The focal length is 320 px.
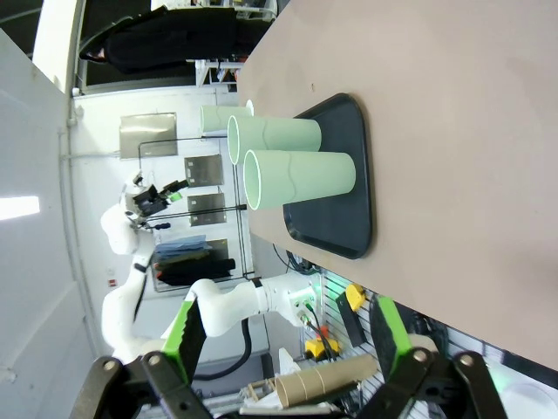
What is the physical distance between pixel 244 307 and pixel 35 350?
2485mm

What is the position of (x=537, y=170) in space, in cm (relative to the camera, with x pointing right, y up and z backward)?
(22.0, 4.0, -20.6)

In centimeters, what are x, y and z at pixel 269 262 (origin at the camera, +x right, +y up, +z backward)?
(-13.1, -53.1, -378.5)

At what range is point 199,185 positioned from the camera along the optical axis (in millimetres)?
4136

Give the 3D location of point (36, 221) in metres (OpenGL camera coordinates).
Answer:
(-2.427, -0.033, -2.492)

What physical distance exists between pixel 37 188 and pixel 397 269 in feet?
11.13

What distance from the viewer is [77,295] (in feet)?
11.11

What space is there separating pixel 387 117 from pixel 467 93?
0.13 m

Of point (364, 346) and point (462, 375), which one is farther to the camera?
point (364, 346)

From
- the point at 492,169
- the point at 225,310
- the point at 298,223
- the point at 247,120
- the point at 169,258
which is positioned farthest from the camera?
the point at 169,258

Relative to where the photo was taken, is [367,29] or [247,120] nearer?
[367,29]

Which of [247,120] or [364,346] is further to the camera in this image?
[364,346]

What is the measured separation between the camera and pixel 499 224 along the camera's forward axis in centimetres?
25.4

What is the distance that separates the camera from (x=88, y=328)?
358.9cm

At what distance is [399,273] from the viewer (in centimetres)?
40.7

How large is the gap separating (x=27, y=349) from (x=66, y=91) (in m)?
3.06

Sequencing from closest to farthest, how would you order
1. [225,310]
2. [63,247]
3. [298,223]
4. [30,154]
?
[298,223]
[225,310]
[30,154]
[63,247]

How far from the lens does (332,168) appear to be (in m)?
0.47

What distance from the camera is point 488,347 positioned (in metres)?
0.40

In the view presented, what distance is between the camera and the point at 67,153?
3330 mm

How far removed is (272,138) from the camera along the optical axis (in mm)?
529

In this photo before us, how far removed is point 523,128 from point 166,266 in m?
4.18

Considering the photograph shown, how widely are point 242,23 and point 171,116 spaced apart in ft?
6.60
